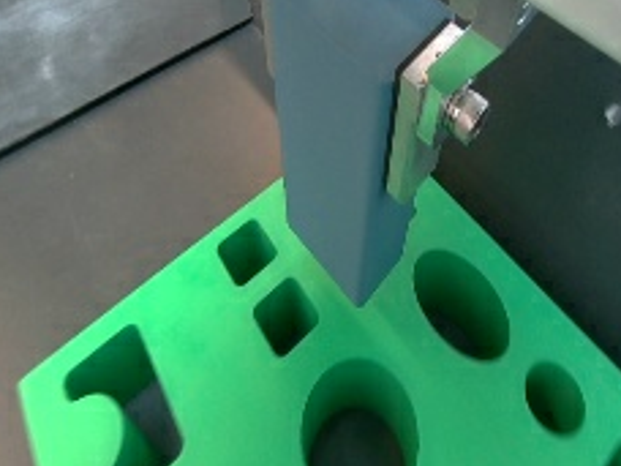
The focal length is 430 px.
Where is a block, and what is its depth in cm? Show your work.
Position in the image: (216, 401)
Edge pixels: (47, 361), (608, 361)
Size in pixels = 608 - 47 = 561 px
Actual size ≈ 27.6 cm
Depth = focal length * actual size / size in pixels = 430 * 27.6 / 561 = 21.2 cm
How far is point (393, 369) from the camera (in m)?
0.204
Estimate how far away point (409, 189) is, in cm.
13.4
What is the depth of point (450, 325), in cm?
26.4
